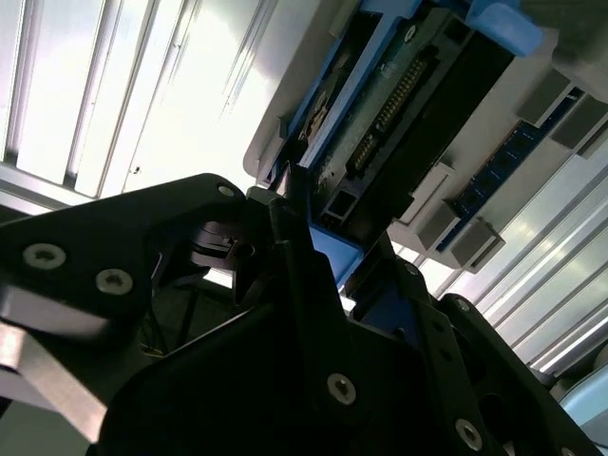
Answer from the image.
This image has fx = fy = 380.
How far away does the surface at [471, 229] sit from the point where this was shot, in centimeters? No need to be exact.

Somewhere near 30 centimeters.

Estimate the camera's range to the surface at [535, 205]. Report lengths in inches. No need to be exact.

That's 12 inches.

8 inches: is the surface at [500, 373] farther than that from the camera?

no

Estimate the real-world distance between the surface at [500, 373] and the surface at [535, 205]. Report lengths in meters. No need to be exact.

0.25 meters or so.

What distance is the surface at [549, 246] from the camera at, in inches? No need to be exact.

It's roughly 13 inches from the lens.

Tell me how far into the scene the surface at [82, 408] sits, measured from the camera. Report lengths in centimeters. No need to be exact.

Roughly 6 centimeters.

